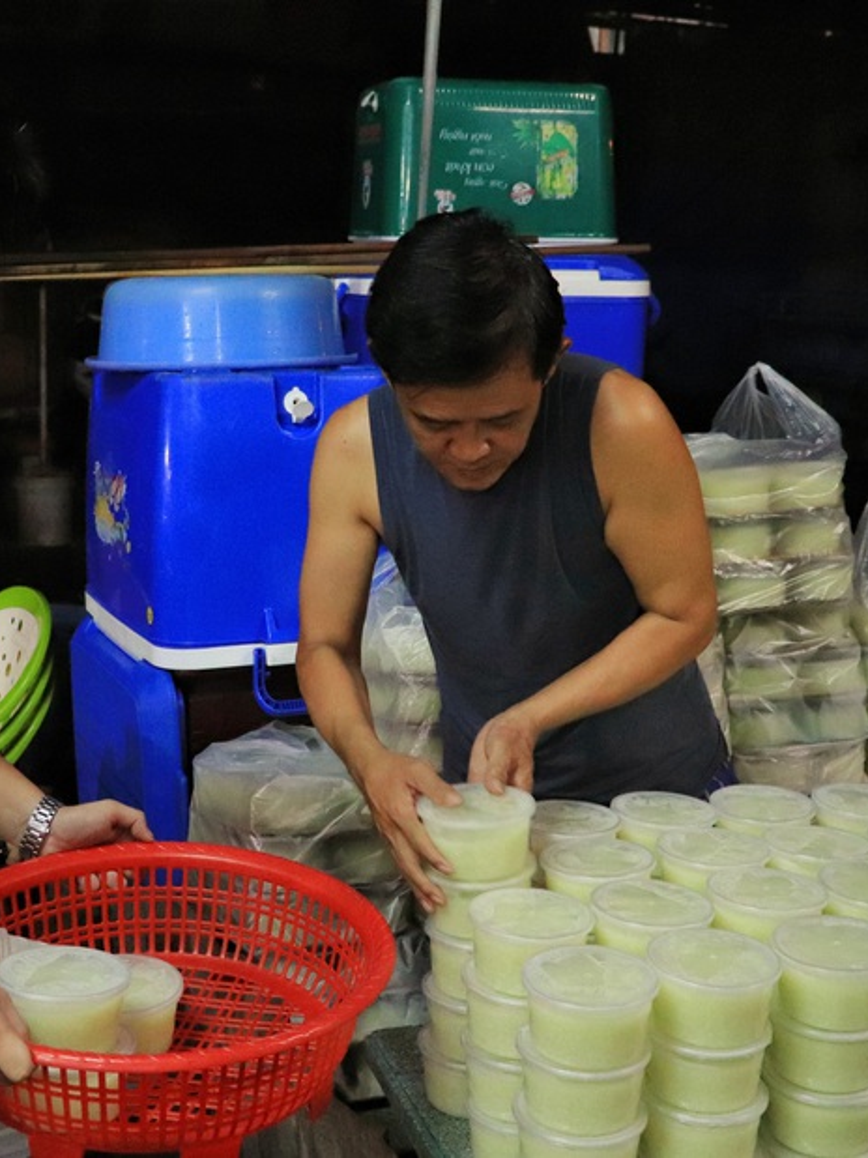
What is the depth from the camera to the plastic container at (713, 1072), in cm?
122.4
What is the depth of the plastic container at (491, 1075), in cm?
132.8
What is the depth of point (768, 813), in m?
1.67
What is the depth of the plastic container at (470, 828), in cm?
144.3
